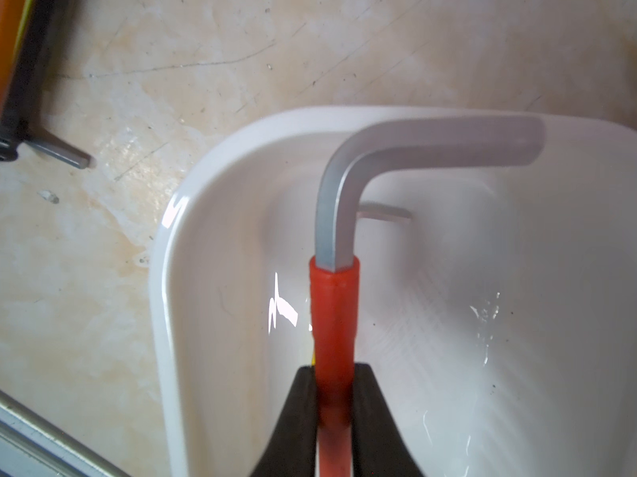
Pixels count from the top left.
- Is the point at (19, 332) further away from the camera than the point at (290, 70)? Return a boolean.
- True
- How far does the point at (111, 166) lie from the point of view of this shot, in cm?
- 13.3 centimetres.
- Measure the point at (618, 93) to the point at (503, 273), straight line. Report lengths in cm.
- 10.1 centimetres.
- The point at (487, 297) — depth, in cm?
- 14.5 centimetres.
